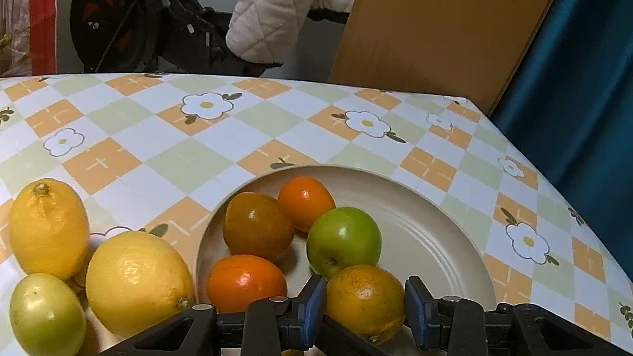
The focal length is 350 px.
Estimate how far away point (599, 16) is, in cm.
42.4
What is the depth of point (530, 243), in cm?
32.7
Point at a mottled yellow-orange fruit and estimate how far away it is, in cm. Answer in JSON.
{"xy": [366, 300], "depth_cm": 15.3}
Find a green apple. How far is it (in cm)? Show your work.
Position in the image: (345, 240)
Opposite edges: (306, 252), (379, 229)
Size in the image = √((379 - 306)² + (252 - 229)²) = 77 px
True size ≈ 4.5 cm
Depth = focal length · true size / size in the image = 350 · 4.5 / 77 = 20.5 cm
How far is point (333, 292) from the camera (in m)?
0.159
